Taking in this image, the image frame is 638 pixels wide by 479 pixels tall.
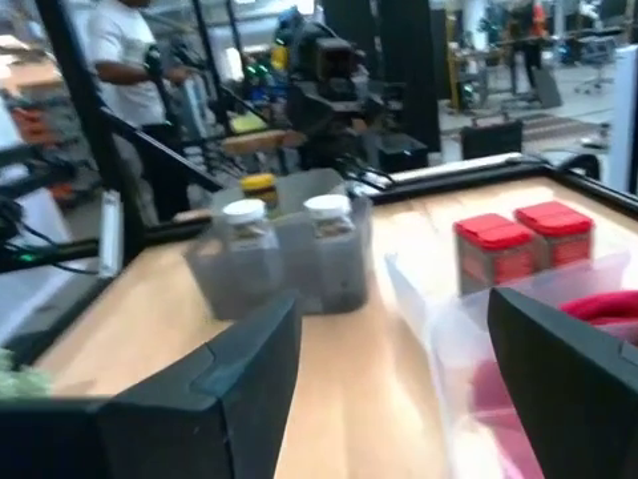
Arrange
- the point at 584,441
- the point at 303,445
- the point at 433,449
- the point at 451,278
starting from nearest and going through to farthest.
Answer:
the point at 584,441 → the point at 433,449 → the point at 303,445 → the point at 451,278

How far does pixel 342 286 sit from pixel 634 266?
0.963 ft

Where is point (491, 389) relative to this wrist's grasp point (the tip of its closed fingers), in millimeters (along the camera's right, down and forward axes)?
(101, 85, 181)

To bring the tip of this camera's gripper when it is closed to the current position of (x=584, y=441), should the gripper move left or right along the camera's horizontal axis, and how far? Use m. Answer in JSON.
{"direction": "right", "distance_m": 0.025}

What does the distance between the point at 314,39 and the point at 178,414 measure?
0.60 meters

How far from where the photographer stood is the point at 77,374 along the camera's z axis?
481 mm

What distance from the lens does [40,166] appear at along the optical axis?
95.1 cm

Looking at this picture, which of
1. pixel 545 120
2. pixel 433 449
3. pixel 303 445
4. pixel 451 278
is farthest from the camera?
pixel 545 120

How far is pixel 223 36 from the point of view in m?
2.35

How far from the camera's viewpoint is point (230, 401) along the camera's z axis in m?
0.06

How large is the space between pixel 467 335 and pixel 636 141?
2.57 m

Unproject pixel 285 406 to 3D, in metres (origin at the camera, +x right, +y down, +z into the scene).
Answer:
(-0.007, 0.036, 0.093)

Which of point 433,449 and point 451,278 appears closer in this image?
point 433,449

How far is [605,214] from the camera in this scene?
0.53 m

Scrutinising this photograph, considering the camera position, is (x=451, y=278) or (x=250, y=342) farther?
(x=451, y=278)

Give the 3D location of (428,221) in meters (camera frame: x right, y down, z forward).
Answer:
(0.180, -0.029, 0.696)

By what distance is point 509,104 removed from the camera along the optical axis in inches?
161.74

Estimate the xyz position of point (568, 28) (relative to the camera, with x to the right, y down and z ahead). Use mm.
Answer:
(2421, -2047, 3991)

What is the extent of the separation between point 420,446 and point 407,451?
0.01m

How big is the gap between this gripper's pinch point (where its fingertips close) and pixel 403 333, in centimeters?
32.8

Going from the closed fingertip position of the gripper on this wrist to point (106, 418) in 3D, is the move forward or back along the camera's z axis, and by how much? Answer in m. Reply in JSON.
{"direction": "back", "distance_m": 0.071}

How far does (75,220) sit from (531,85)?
13.941 ft

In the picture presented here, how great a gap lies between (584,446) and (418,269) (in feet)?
1.41

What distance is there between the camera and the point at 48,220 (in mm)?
2747

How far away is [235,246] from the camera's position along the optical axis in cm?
51.9

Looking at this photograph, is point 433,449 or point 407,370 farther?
point 407,370

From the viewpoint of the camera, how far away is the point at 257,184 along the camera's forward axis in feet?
2.19
